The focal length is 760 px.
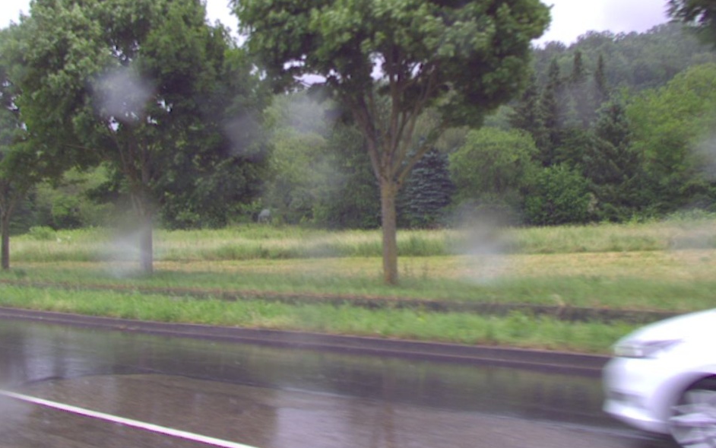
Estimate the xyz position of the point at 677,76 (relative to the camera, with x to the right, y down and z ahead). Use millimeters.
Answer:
(27845, -12452, 68189)

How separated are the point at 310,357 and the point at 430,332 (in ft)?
7.09

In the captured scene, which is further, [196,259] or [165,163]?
[196,259]

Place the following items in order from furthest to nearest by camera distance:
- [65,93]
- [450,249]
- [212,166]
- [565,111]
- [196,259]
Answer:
[565,111] > [196,259] > [450,249] > [212,166] > [65,93]

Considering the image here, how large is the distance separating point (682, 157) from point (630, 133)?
14.7ft

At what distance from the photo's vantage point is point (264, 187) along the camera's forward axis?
26.7 m

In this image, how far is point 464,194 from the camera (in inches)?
2727

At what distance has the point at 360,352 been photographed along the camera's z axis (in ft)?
37.8

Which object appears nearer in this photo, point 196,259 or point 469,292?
point 469,292

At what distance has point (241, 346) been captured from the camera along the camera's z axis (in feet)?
42.0

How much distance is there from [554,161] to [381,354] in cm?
6583

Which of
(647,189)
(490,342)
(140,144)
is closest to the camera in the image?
(490,342)

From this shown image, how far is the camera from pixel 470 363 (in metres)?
10.6

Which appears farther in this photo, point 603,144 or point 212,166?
point 603,144

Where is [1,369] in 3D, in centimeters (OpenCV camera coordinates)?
(-1448, 574, 2998)

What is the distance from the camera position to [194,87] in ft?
74.0

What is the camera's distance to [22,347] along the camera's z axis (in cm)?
1680

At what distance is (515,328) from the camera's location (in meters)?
11.1

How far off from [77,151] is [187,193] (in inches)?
215

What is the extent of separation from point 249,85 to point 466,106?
8.09m

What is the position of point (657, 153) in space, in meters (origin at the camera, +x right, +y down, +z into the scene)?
(24.22, -5.53, 63.08)

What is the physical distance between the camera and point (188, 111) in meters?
22.5

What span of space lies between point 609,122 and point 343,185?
24623mm
